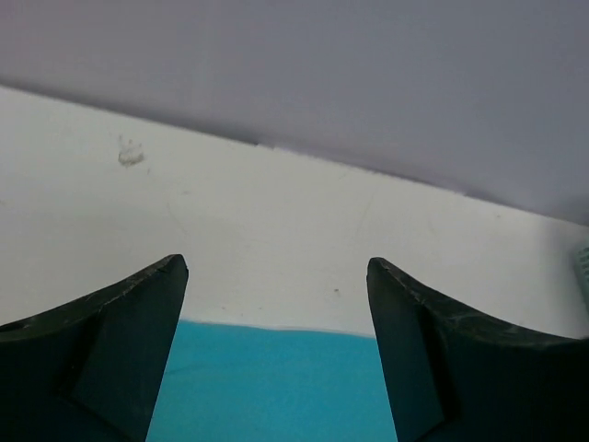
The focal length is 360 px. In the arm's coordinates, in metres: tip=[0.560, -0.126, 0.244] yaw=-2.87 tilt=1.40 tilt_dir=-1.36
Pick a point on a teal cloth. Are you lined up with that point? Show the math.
Teal cloth: pixel (246, 384)
Where the gripper would land if lowered vertically: (200, 350)
Gap right in the image ≈ 0.044 m
Gap up in the image ≈ -0.027 m
Image right, in the arm's axes = (cos(yaw), sin(yaw)) = (cos(-2.87), sin(-2.87)) = (-0.963, -0.268)
Image up, in the arm's axes = (-sin(yaw), cos(yaw)) = (0.268, -0.963)
Move = gap right * image right + gap up * image up = 0.044 * (-0.963, -0.268) + (-0.027) * (0.268, -0.963) = (-0.050, 0.014) m
Goal = tip + move = (0.560, -0.126) + (-0.050, 0.014) = (0.510, -0.112) m
Distance to move = sqrt((-0.050)^2 + 0.014^2) = 0.052 m
Lined up (within 0.02 m)? 0.052 >= 0.02, so no
